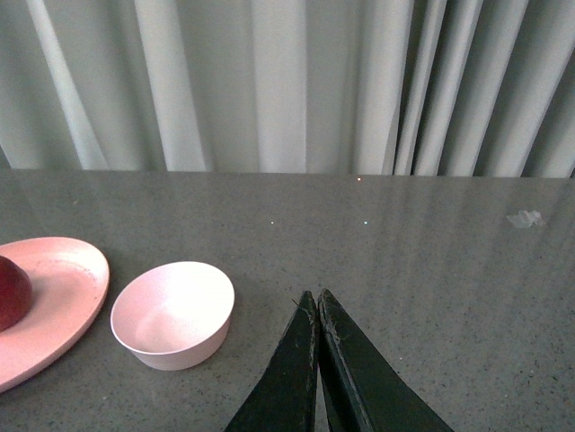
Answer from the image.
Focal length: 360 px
d(the surface at (173,112), the surface at (78,68)):
0.163 m
farther of the surface at (449,317) and the surface at (173,112):
the surface at (173,112)
larger camera distance the surface at (359,108) or the surface at (271,324):
the surface at (359,108)
more distant of the surface at (168,381) / the surface at (157,211):
the surface at (157,211)
depth at the surface at (78,68):
0.589 m
